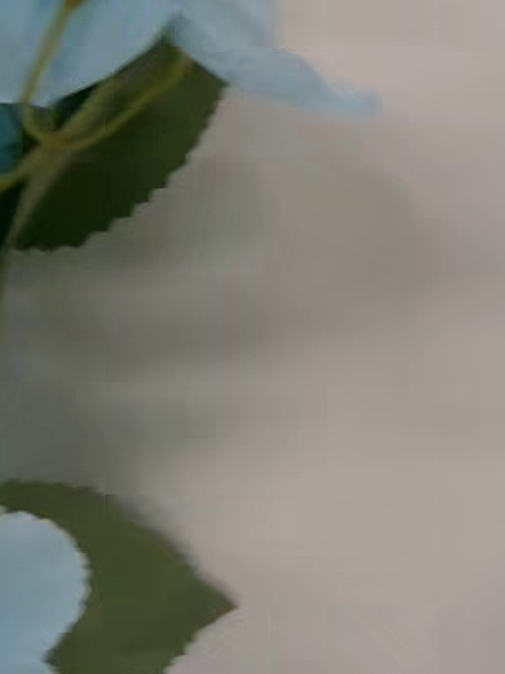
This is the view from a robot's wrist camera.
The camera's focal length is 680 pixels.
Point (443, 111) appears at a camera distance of 17.6 cm.
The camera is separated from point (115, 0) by 9.8 cm.
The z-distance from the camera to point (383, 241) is 17.5 cm.
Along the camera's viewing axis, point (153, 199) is 18.1 cm out.
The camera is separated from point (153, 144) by 18.0 cm.
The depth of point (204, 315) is 17.8 cm.
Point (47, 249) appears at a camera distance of 18.2 cm.
